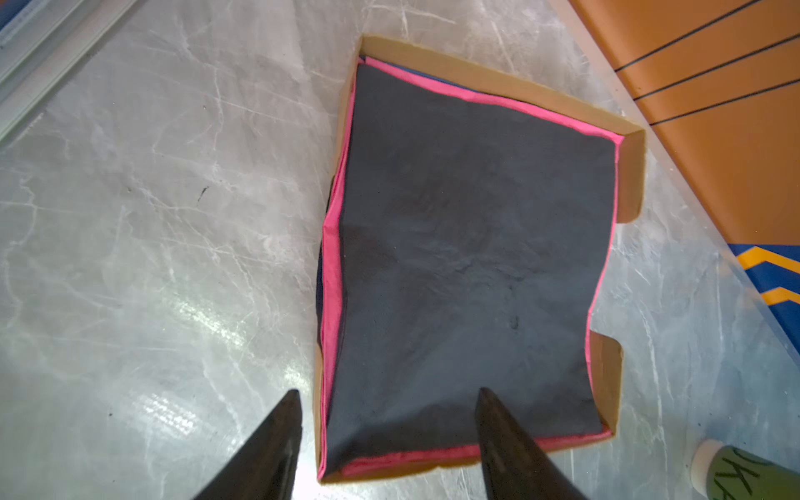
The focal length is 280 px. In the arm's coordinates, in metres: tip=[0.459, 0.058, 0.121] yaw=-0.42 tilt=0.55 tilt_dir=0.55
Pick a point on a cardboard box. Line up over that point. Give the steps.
Cardboard box: at (487, 80)
Spot straight below the gripper: (357, 346)
Offset right in the picture ≈ 0.076 m
Offset up in the picture ≈ 0.138 m
Picture right, in the arm's axes = (cos(yaw), sin(yaw)) = (cos(-0.42), sin(-0.42)) = (0.913, -0.408)
Picture up, in the arm's axes = (-sin(yaw), cos(yaw)) = (0.408, 0.913)
Move = offset right × picture right + offset up × picture up = 0.076 × (0.913, -0.408) + 0.138 × (0.408, 0.913) = (0.126, 0.095) m
Goal = tip + move = (0.459, 0.058) + (0.126, 0.095) = (0.585, 0.153) m
Length of the move = √(0.126² + 0.095²) = 0.158 m
Already lined up (within 0.02 m)? 0.158 ≥ 0.02, so no
